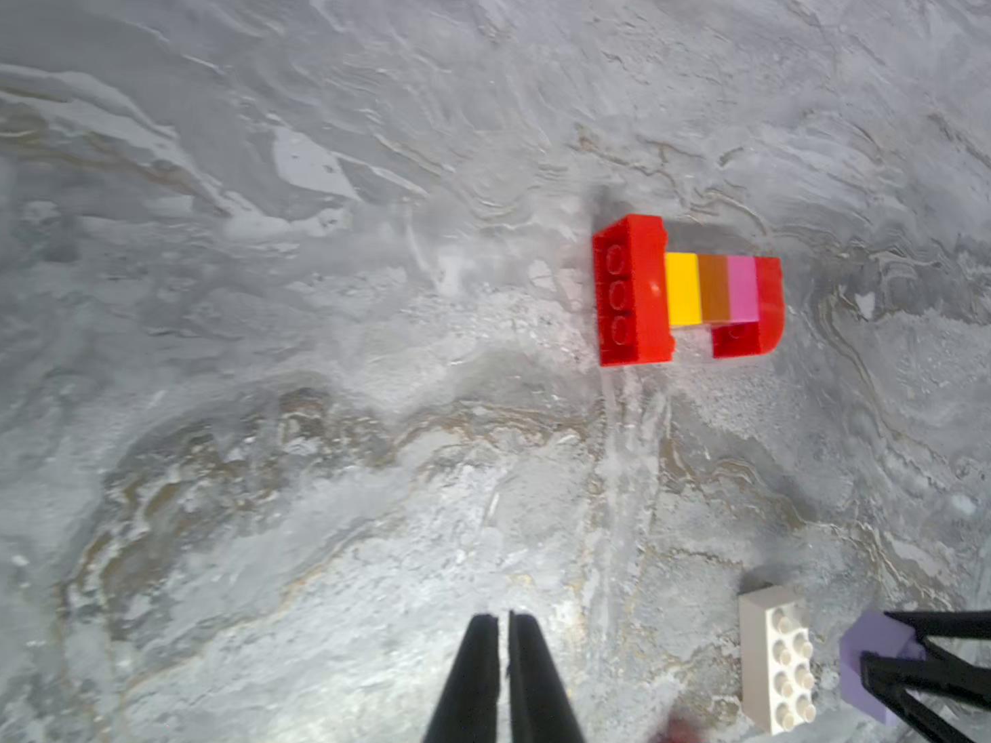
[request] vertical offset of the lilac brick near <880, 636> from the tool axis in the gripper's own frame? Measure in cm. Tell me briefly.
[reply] Go 12.0 centimetres down.
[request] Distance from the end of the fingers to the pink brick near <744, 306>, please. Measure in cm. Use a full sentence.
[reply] Right now, the pink brick near <744, 306> is 19.9 centimetres from the gripper tips.
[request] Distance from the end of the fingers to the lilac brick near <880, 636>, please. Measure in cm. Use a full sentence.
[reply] Right now, the lilac brick near <880, 636> is 23.8 centimetres from the gripper tips.
